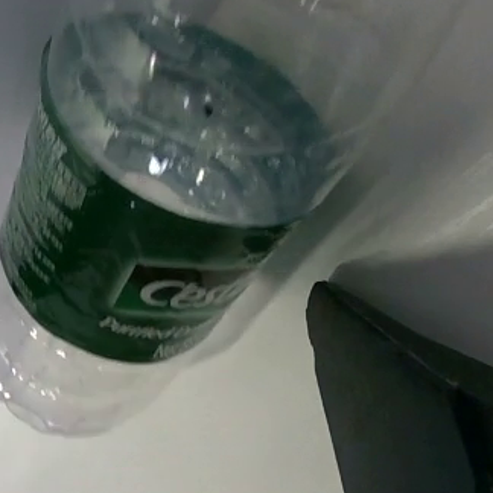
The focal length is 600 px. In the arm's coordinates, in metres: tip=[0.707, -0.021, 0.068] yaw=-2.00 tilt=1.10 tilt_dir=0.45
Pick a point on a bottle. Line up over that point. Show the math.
Bottle: at (192, 131)
Going straight down, the gripper lands at: (136, 296)
Gap right in the image ≈ 0.028 m
Gap up in the image ≈ 0.044 m
Image right, in the arm's axes = (cos(yaw), sin(yaw)) = (cos(-2.00), sin(-2.00)) = (-0.416, -0.909)
Image up, in the arm's axes = (-sin(yaw), cos(yaw)) = (0.909, -0.416)
Move = gap right · image right + gap up · image up = 0.028 · (-0.416, -0.909) + 0.044 · (0.909, -0.416) = (0.028, -0.044) m
Target = tip + move = (0.707, -0.021) + (0.028, -0.044) = (0.735, -0.065) m
Length of the move = √(0.028² + (-0.044)²) = 0.052 m
Already lined up (within 0.02 m)? 0.052 ≥ 0.02, so no
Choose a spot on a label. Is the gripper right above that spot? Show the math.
Label: at (127, 277)
Going straight down, the gripper lands at: (136, 296)
Gap right in the image ≈ 0.024 m
Gap up in the image ≈ 0.015 m
Image right, in the arm's axes = (cos(yaw), sin(yaw)) = (cos(-2.00), sin(-2.00)) = (-0.416, -0.909)
Image up, in the arm's axes = (-sin(yaw), cos(yaw)) = (0.909, -0.416)
Move = gap right · image right + gap up · image up = 0.024 · (-0.416, -0.909) + 0.015 · (0.909, -0.416) = (0.004, -0.028) m
Target = tip + move = (0.707, -0.021) + (0.004, -0.028) = (0.711, -0.049) m
Length of the move = √(0.004² + (-0.028)²) = 0.028 m
Lined up (within 0.02 m)? 0.028 ≥ 0.02, so no
